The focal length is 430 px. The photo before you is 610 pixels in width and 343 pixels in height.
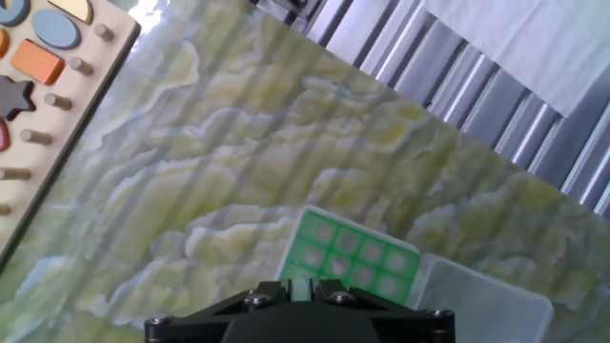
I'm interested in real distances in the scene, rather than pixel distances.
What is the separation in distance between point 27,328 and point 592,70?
1.984 ft

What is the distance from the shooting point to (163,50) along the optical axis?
41.5 centimetres

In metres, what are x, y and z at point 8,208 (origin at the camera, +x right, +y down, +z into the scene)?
(-0.274, 0.037, 0.395)

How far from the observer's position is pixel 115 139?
0.412 meters

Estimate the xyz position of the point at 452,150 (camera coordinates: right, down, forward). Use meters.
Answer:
(0.142, -0.017, 0.424)

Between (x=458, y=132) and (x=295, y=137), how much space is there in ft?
0.526

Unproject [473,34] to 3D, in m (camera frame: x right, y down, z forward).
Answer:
(0.164, -0.132, 0.429)

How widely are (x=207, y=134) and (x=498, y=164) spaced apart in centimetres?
28.5

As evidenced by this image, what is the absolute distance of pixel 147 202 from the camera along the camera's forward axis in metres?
0.412

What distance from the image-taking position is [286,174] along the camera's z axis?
41.7 cm

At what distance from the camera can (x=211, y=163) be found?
1.361 feet

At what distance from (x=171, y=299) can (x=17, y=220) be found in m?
0.158

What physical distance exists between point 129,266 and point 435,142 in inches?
12.50

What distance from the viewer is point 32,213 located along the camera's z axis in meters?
0.407

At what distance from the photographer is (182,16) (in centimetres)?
41.7

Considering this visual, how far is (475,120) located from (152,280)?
0.350 meters

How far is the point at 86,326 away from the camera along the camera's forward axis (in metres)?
0.408

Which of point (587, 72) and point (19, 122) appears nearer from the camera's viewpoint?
point (19, 122)

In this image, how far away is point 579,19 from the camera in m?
0.433
